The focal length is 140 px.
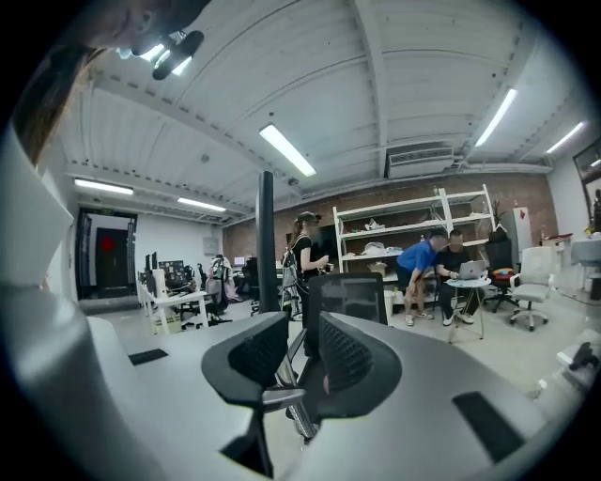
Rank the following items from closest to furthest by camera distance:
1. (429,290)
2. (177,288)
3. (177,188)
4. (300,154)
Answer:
1. (177,288)
2. (300,154)
3. (429,290)
4. (177,188)

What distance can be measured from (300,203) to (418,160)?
2.91 meters

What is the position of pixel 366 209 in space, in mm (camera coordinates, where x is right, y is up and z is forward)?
(1153, 661, 2501)

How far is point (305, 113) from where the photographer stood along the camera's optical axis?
1521mm

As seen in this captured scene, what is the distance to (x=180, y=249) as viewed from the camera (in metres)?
3.98

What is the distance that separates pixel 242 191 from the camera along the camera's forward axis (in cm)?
352.0

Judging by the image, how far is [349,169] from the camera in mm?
2986

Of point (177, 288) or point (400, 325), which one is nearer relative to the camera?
point (177, 288)

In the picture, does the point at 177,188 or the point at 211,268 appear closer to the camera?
the point at 211,268

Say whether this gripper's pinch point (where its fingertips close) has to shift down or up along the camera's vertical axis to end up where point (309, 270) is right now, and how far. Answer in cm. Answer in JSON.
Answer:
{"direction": "down", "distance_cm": 20.1}

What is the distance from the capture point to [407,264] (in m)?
1.77

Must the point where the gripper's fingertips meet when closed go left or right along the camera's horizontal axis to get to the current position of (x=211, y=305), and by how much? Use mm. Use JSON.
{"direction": "left", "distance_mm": 1437}

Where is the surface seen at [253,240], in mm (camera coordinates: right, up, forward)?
(-1725, 116, 4606)

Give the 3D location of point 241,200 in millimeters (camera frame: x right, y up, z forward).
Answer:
(-1944, 1357, 4101)

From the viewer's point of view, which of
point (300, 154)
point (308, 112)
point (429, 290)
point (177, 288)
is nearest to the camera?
point (177, 288)

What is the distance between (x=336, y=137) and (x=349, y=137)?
0.750 ft

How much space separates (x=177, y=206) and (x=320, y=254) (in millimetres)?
4421

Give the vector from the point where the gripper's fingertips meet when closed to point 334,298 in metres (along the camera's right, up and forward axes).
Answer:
(0.202, -0.298, 0.783)

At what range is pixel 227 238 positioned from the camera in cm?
529.3

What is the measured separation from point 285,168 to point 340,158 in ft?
3.78

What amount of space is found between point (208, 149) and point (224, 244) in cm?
417.0

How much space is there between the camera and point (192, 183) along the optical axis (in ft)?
8.75

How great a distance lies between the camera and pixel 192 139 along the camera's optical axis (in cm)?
154.6

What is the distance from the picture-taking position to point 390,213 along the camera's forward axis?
282.4cm

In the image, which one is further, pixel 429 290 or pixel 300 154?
pixel 429 290

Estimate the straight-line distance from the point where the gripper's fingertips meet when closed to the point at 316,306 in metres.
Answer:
0.86

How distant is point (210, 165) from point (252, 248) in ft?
9.38
